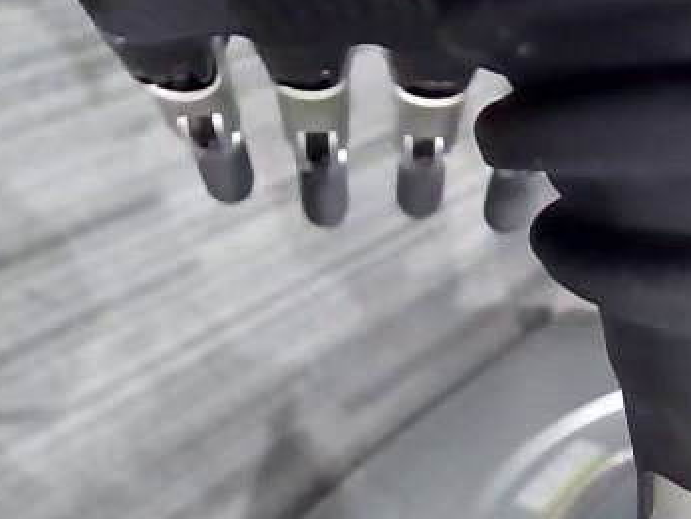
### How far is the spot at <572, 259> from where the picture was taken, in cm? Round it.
Its depth is about 6 cm.

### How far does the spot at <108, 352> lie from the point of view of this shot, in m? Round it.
It's 0.60 m away.

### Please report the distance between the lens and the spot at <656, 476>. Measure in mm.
Roughly 66 mm from the viewpoint.

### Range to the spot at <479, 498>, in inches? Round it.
Its depth is about 20 in.

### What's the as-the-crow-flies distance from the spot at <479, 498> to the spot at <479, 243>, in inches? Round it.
16 in

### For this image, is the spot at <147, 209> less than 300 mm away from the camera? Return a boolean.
False

